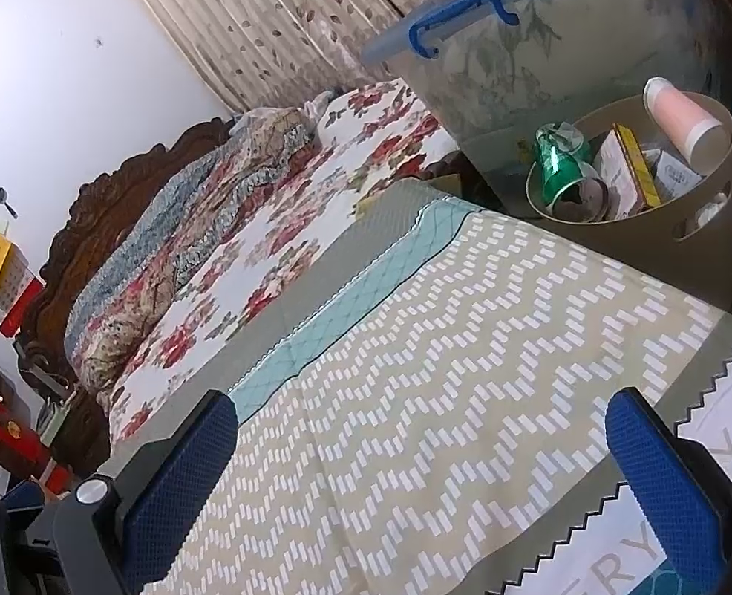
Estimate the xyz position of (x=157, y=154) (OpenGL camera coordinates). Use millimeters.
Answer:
(-1185, 775, -2288)

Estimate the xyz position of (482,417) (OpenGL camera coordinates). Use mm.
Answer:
(68, -72, -261)

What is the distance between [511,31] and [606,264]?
343mm

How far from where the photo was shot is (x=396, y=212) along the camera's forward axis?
0.581 m

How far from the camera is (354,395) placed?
1.176 ft

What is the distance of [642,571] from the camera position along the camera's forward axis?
13.8cm

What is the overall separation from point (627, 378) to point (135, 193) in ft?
8.292

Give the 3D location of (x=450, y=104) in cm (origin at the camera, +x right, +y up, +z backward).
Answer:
(12.0, 28.6, -62.7)

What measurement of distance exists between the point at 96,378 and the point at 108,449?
0.662m

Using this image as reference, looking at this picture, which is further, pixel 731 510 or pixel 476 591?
pixel 476 591

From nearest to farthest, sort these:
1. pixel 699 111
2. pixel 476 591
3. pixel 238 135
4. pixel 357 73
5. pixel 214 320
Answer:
1. pixel 476 591
2. pixel 699 111
3. pixel 214 320
4. pixel 357 73
5. pixel 238 135

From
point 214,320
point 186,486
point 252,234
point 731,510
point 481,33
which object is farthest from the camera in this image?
point 252,234

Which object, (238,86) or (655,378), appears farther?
(238,86)

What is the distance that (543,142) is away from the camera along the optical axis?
0.361m

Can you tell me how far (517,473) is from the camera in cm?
21.9

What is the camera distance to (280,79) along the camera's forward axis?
6.323ft

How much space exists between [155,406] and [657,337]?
963 millimetres

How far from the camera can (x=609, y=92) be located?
43.4 centimetres

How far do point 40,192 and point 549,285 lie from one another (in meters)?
2.589

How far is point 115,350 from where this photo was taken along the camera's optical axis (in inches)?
54.94

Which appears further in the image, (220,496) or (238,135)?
(238,135)

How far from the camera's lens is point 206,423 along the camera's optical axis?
100mm

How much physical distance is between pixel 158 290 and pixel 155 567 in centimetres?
158.0
